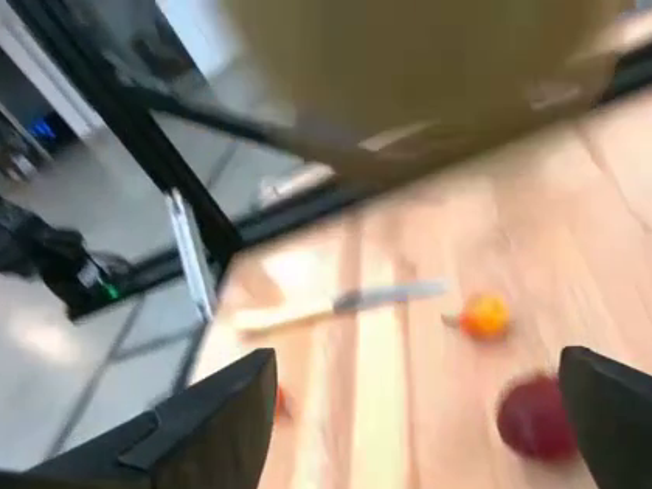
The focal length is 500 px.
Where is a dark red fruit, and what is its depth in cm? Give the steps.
Pixel: (533, 424)
Endpoints: (520, 382), (545, 460)
Apparent size = sqrt((545 - 520)^2 + (460 - 382)^2) = 82 px
True size: about 4.1 cm
Depth = focal length * true size / apparent size = 500 * 4.1 / 82 = 25.0 cm
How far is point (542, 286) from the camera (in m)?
0.37
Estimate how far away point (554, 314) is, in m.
0.34
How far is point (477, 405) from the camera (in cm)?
31.8
